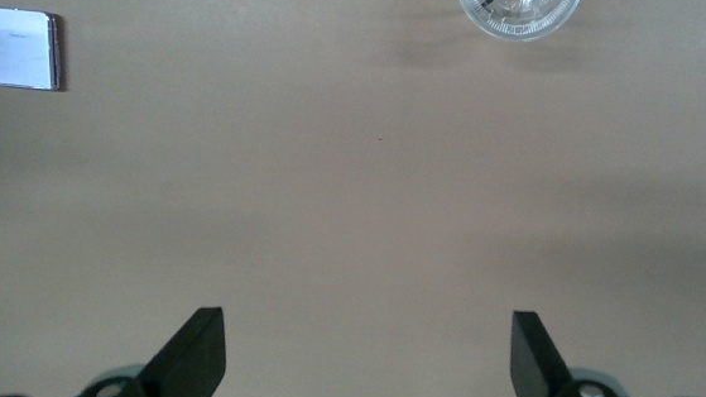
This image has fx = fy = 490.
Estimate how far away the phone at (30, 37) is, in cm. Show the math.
True span ≈ 8.7 cm
Opposite edges: (30, 10), (30, 89)
Apparent span = 89 − 10 = 79 px
Depth = focal length × true span ÷ apparent span = 490 × 8.7 ÷ 79 = 54.0 cm
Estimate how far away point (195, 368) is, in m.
0.128
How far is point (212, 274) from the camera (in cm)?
59.6
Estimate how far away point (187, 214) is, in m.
0.584
